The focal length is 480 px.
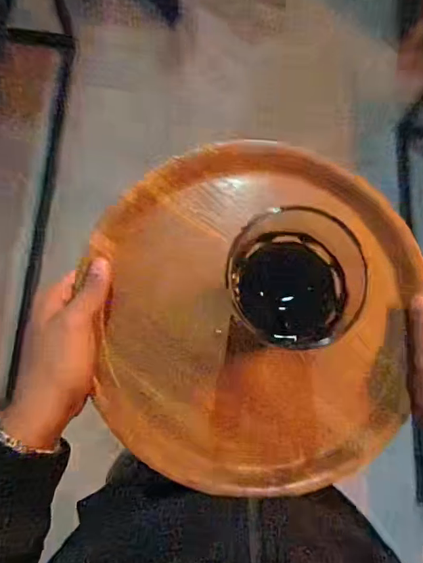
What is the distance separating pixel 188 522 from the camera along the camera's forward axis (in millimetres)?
404

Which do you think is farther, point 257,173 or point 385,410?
point 257,173

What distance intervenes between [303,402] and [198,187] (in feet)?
0.679

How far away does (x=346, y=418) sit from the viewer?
0.389 metres

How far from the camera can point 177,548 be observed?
15.50 inches

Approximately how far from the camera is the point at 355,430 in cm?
38.5

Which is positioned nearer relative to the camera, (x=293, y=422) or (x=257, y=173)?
(x=293, y=422)

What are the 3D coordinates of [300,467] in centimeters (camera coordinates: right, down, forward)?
(7.4, 15.4, 38.4)

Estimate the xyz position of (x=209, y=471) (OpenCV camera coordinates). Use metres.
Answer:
(-0.002, 0.155, 0.382)

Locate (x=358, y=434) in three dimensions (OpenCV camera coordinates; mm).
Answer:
(122, 127, 384)

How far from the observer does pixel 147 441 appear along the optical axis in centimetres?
38.5

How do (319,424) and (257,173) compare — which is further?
(257,173)

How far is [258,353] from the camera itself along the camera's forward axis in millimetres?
410

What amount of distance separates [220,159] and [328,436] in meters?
0.255

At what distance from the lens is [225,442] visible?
0.392m

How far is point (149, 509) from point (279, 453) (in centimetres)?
12.1

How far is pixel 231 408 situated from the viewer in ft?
1.313

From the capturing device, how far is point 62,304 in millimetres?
386

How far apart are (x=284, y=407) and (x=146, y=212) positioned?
0.204 m

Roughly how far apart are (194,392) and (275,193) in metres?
0.190
